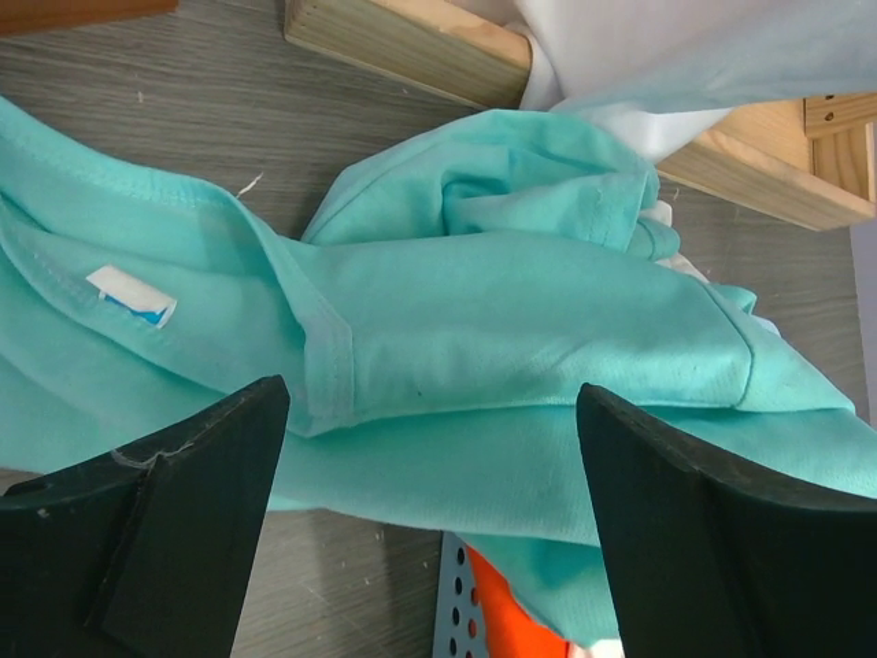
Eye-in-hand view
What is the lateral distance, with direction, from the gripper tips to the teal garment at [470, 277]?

Around 14 mm right.

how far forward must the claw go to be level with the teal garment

59 mm along the approach axis.

